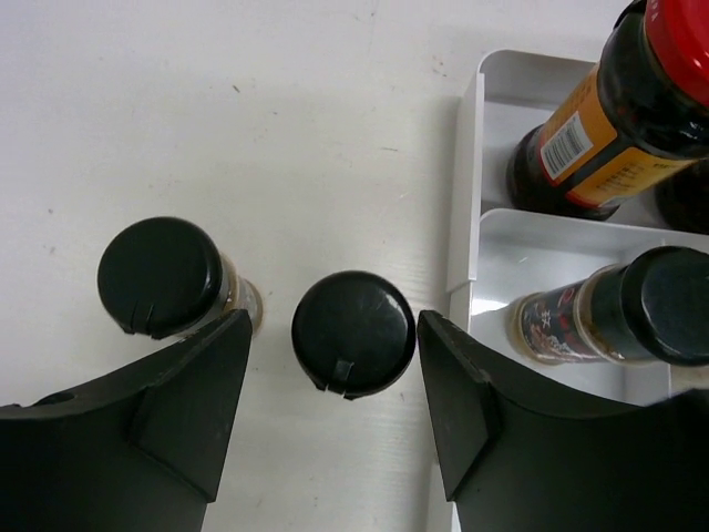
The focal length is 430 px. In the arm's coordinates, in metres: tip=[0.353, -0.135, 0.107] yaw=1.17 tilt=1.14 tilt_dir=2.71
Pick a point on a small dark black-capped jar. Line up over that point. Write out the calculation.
Small dark black-capped jar: at (166, 279)
Where the gripper would land: (332, 320)
Offset right in the picture: about -0.055 m
Offset up in the picture: about 0.012 m
Picture right, in the arm's axes = (cos(yaw), sin(yaw)) = (cos(1.17), sin(1.17)) = (0.390, 0.921)
Picture up, in the arm's axes = (-sin(yaw), cos(yaw)) = (-0.921, 0.390)
Move = offset right * picture right + offset up * picture up = -0.055 * (0.390, 0.921) + 0.012 * (-0.921, 0.390) = (-0.033, -0.046) m
Target = tip + move = (0.353, -0.135) + (-0.033, -0.046) = (0.320, -0.181) m
Distance to move = sqrt((-0.033)^2 + (-0.046)^2) = 0.057 m
Lined up before the move (within 0.02 m)? 0.057 >= 0.02, so no
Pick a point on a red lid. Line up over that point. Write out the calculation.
Red lid: at (676, 22)
Where the gripper would land: (332, 320)
Offset right in the picture: about 0.103 m
Offset up in the picture: about 0.086 m
Picture right, in the arm's axes = (cos(yaw), sin(yaw)) = (cos(1.17), sin(1.17)) = (0.390, 0.921)
Picture up, in the arm's axes = (-sin(yaw), cos(yaw)) = (-0.921, 0.390)
Move = offset right * picture right + offset up * picture up = 0.103 * (0.390, 0.921) + 0.086 * (-0.921, 0.390) = (-0.039, 0.128) m
Target = tip + move = (0.353, -0.135) + (-0.039, 0.128) = (0.314, -0.007) m
Distance to move = sqrt((-0.039)^2 + 0.128^2) = 0.134 m
Lined up before the move (within 0.02 m)? 0.134 >= 0.02, so no
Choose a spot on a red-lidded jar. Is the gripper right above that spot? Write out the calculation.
Red-lidded jar: at (632, 126)
Where the gripper would land: (332, 320)
Offset right in the picture: about 0.111 m
Offset up in the picture: about 0.071 m
Picture right, in the arm's axes = (cos(yaw), sin(yaw)) = (cos(1.17), sin(1.17)) = (0.390, 0.921)
Picture up, in the arm's axes = (-sin(yaw), cos(yaw)) = (-0.921, 0.390)
Move = offset right * picture right + offset up * picture up = 0.111 * (0.390, 0.921) + 0.071 * (-0.921, 0.390) = (-0.022, 0.130) m
Target = tip + move = (0.353, -0.135) + (-0.022, 0.130) = (0.331, -0.005) m
Distance to move = sqrt((-0.022)^2 + 0.130^2) = 0.132 m
Lined up (within 0.02 m)? 0.132 >= 0.02, so no
